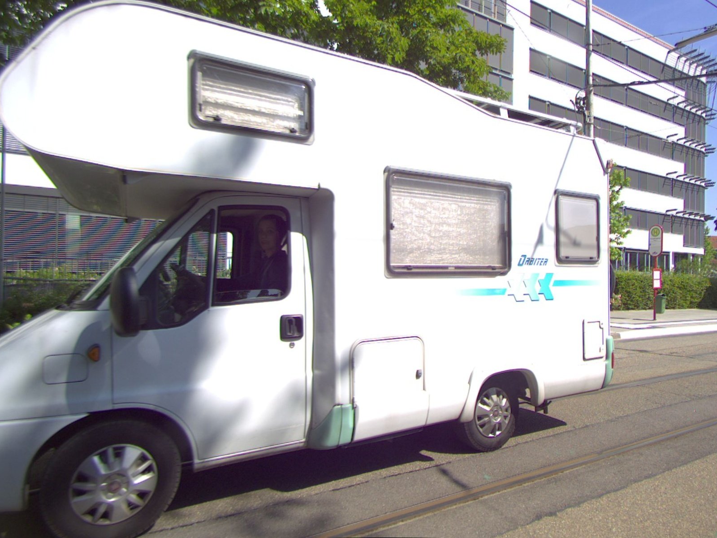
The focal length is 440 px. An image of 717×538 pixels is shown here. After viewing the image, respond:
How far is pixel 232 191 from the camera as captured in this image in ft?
8.95

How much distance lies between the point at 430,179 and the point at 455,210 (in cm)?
38

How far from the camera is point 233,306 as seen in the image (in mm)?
2659

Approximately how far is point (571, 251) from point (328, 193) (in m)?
2.54

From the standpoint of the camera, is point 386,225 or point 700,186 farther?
point 700,186

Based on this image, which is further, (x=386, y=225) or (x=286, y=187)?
(x=386, y=225)

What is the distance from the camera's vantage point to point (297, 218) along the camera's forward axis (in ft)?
10.2

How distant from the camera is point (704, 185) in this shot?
40.5 m

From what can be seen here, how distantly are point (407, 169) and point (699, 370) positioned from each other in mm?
7284

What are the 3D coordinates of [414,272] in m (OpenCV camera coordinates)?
(0.42, 0.02, 3.29)

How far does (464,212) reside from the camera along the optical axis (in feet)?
11.7

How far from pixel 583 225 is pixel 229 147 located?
334 centimetres

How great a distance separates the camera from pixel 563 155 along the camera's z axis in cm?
405

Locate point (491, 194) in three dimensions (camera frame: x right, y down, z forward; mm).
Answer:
(1137, -609, 3698)

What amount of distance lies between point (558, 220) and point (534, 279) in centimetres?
62

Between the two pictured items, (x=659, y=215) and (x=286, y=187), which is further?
(x=659, y=215)

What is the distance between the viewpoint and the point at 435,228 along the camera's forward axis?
3371 mm

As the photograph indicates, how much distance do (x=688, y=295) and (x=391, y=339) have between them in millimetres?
27836

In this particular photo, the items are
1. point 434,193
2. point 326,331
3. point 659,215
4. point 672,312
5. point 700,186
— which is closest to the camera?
point 326,331

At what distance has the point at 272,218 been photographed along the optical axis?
9.98 feet

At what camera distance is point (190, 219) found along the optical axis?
13.7 ft

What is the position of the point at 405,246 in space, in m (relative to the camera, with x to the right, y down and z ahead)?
(0.35, -0.16, 3.25)

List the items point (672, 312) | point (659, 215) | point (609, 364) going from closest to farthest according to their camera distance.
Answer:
point (609, 364)
point (672, 312)
point (659, 215)
